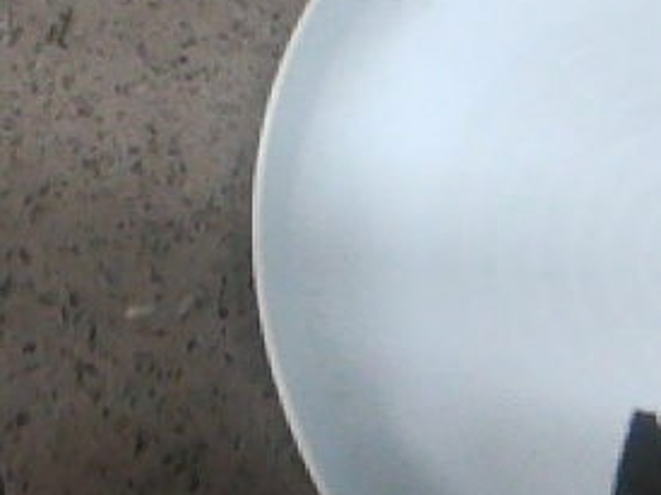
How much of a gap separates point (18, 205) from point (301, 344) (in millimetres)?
58

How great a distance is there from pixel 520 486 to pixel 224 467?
0.053 metres

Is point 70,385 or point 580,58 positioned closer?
point 70,385

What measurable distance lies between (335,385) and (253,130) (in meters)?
0.052

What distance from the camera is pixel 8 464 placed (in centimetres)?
20.1

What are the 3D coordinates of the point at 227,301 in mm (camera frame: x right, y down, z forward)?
(-19, 10, 215)

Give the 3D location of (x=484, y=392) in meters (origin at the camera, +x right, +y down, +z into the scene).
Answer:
(0.028, 0.027, 0.216)

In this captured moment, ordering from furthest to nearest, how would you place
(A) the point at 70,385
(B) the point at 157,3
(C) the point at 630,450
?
(B) the point at 157,3, (A) the point at 70,385, (C) the point at 630,450

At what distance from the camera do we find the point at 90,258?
0.214 metres

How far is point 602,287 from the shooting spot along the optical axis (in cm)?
22.5

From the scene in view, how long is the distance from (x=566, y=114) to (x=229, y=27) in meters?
0.069

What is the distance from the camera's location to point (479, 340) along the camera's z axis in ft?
0.719

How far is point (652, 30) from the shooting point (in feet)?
0.799

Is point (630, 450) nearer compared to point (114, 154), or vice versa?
point (630, 450)

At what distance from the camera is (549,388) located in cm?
21.8

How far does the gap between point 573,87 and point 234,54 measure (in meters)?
0.068

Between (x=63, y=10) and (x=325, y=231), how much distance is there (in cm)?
6.7

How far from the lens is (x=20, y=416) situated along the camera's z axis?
0.204m

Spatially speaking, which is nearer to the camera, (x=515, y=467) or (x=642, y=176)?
(x=515, y=467)

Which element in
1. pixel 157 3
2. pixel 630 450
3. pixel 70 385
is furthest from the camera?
pixel 157 3

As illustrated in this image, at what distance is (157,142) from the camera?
223 mm

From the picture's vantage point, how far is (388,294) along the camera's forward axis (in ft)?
0.721

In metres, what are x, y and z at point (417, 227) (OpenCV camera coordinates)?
(0.016, -0.004, 0.224)
